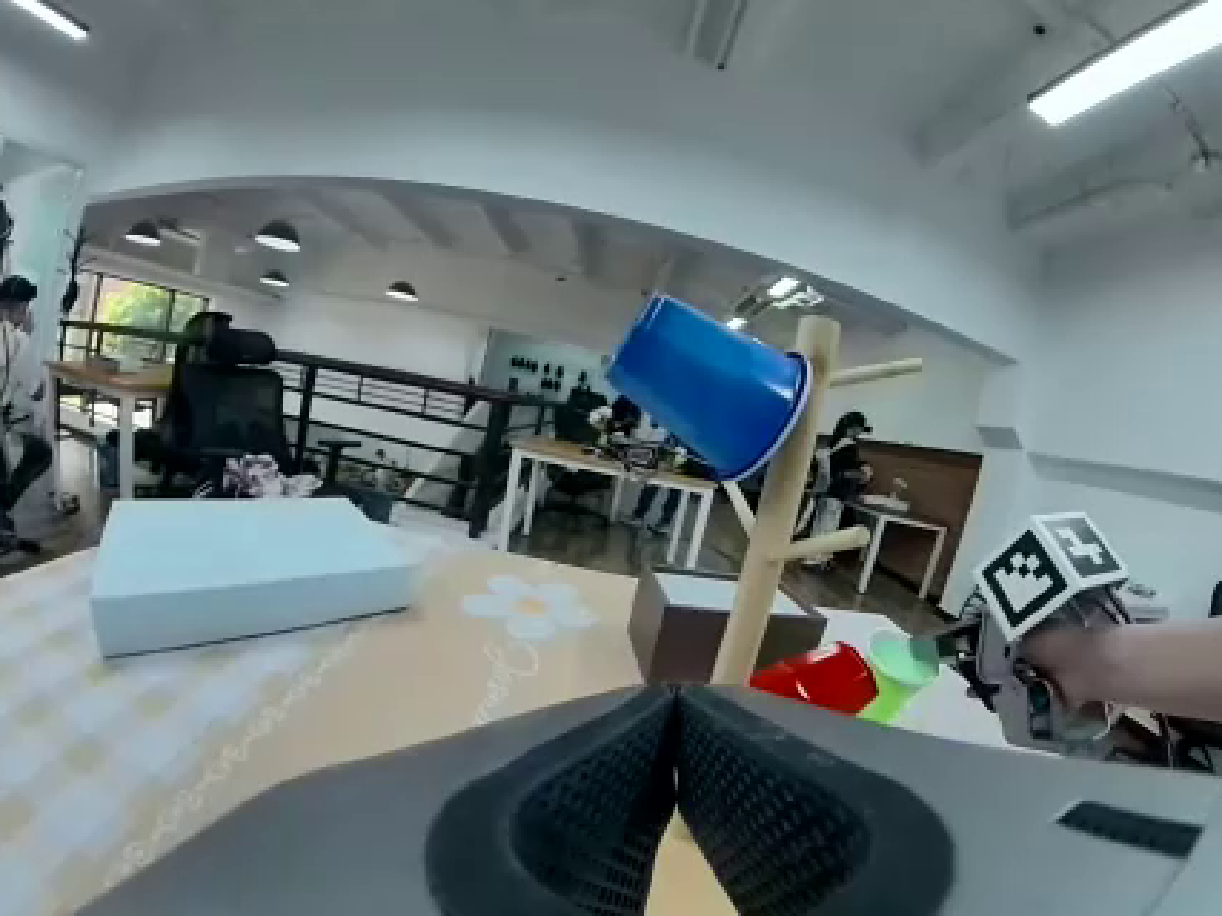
the blue cup at <716, 387> tip-to-tip length (centimeters): 7.7
width (the blue cup at <716, 387>) (centimeters): 4.9
nearer to lens (the light-blue box at <273, 585> / the wooden mug tree at <768, 533>): wooden mug tree
